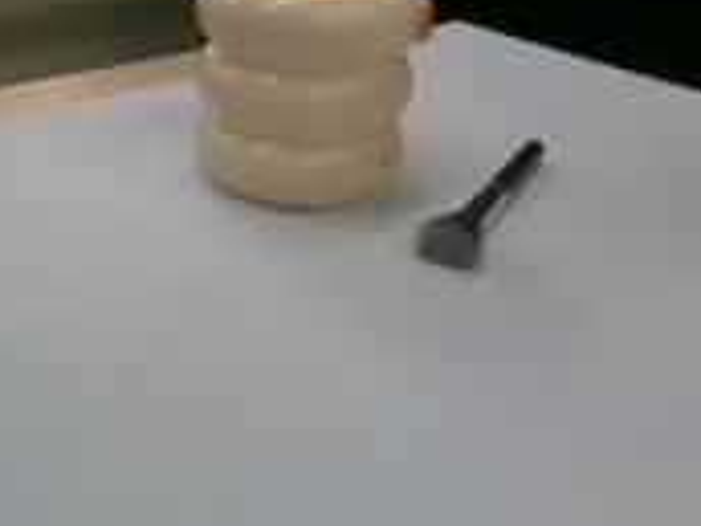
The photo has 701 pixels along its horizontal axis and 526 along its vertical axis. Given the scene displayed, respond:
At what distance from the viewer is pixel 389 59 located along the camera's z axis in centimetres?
39.3

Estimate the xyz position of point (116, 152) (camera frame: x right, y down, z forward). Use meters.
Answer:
(-0.122, -0.057, 0.452)

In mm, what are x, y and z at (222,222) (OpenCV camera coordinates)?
(-58, -18, 395)

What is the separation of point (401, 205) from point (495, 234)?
0.05 metres

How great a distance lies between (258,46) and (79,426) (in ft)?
0.61

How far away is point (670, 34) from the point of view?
103.0 cm

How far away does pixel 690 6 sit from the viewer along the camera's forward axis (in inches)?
39.56

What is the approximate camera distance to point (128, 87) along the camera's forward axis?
60.1 cm

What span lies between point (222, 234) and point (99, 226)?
5.4cm

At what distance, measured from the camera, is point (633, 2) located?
41.62 inches

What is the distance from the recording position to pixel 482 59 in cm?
66.9

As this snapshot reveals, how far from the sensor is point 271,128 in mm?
392

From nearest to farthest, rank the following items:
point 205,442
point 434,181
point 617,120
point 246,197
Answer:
point 205,442 < point 246,197 < point 434,181 < point 617,120

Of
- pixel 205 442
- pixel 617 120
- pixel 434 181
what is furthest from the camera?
pixel 617 120

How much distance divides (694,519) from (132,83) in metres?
0.47

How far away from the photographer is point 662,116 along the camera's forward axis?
593 mm

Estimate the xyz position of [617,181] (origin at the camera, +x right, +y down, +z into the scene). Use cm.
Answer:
(14.0, -4.3, 48.8)

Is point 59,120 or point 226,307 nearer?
point 226,307

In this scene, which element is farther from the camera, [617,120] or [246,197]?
[617,120]

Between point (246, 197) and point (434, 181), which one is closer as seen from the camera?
point (246, 197)

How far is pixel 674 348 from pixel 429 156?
187mm

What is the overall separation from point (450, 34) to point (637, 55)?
435 millimetres

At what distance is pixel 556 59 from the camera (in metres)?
0.69
